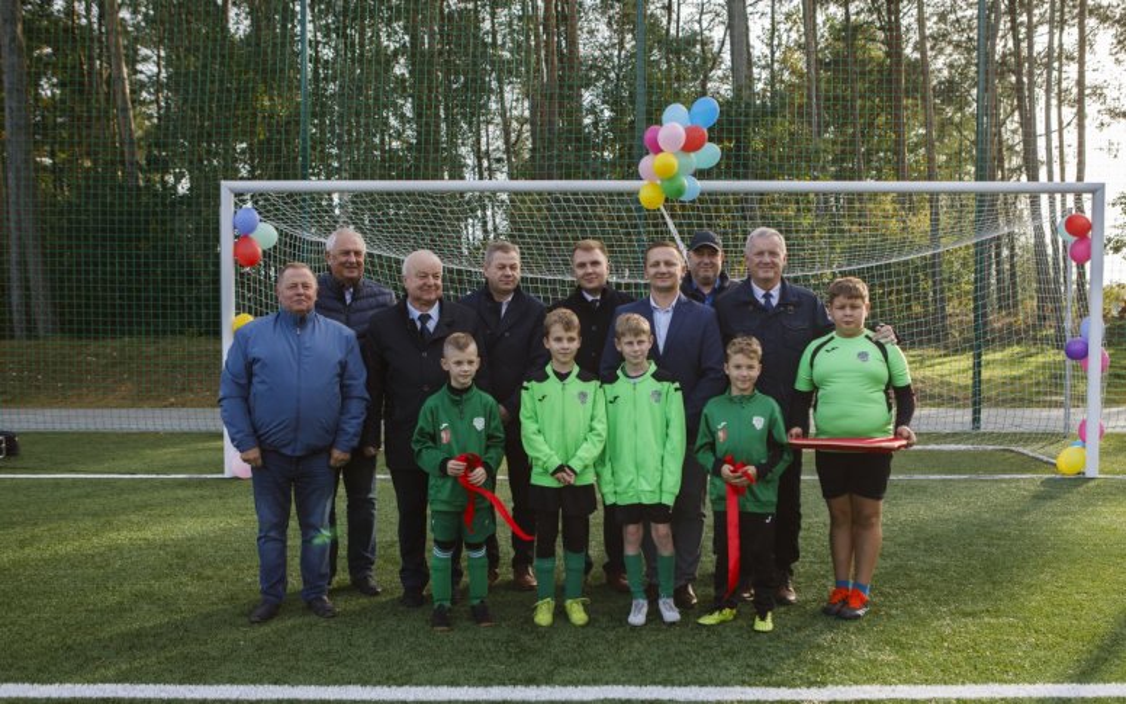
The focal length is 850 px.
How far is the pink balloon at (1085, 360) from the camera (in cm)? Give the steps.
Edge pixels: (1078, 361), (1110, 361)
Physical size ≈ 26.9 cm
Size in pixels = 1110 - 1078 = 32 px
Distance = focal length × physical size / size in pixels = 850 × 26.9 / 32 = 714.5 cm
